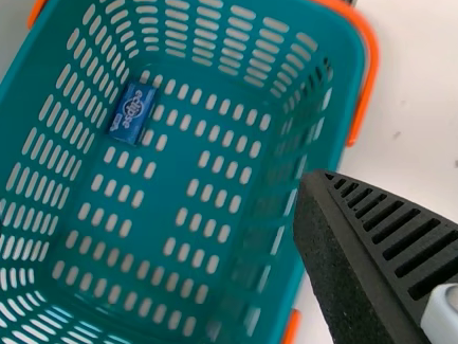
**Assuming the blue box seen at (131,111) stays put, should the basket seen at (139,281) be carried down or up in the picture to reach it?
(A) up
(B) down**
(A)

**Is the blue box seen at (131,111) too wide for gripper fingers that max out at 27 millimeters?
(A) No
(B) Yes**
(B)

